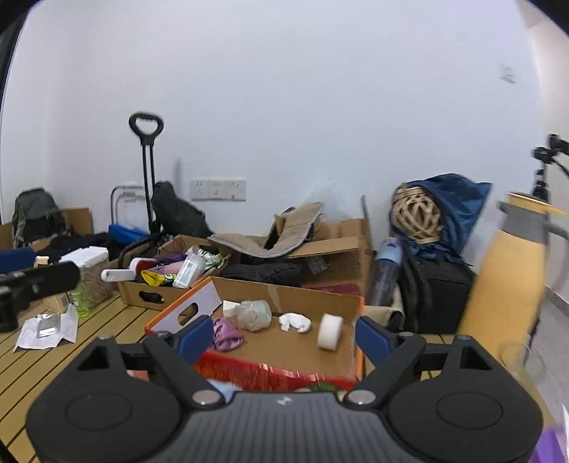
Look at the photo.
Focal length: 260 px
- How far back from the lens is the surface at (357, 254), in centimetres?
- 64.0 cm.
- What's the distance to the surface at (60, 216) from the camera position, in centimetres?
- 111.6 cm.
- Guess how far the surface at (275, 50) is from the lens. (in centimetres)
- 81.8 cm.
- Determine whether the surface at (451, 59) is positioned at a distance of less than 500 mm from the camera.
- No.
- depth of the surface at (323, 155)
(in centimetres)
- 94.0 cm.
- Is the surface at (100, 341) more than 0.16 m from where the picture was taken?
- No.
